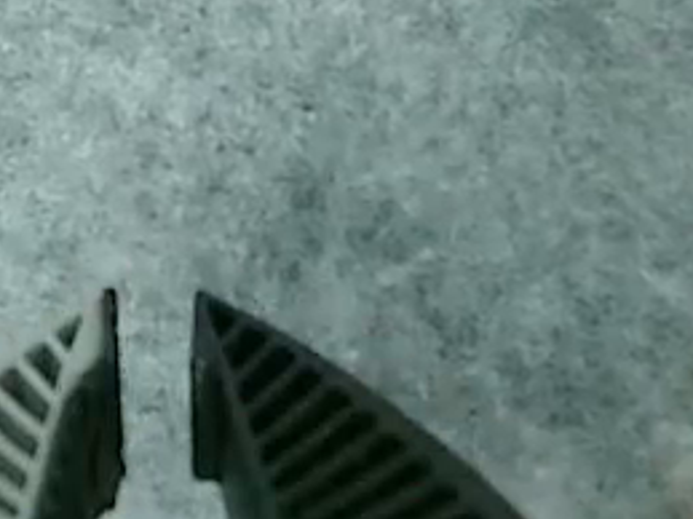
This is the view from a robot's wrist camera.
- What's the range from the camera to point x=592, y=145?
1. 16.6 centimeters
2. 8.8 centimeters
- 1
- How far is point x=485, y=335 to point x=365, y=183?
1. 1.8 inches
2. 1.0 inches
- 2
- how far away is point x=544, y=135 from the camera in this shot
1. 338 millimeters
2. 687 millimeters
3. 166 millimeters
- 3
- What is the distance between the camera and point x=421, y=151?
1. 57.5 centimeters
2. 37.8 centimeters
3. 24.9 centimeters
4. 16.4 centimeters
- 4
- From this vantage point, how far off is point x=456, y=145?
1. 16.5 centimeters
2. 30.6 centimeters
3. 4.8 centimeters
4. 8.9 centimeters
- 1
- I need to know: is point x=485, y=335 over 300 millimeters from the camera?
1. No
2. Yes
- 1
